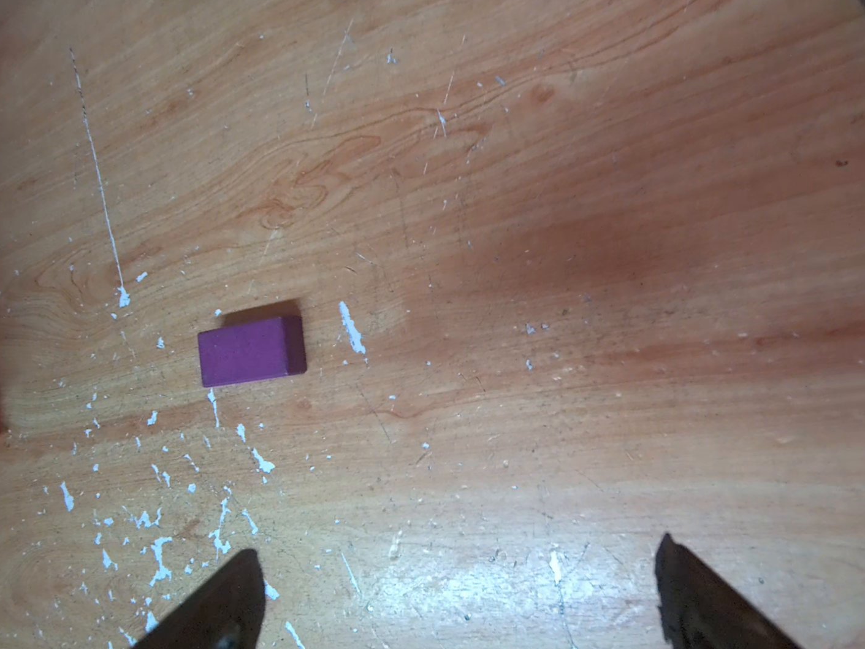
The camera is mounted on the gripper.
Q: What's the distance from the claw tips to the lone purple rectangular block seen at [252, 351] (centimeters)?
A: 16.7cm
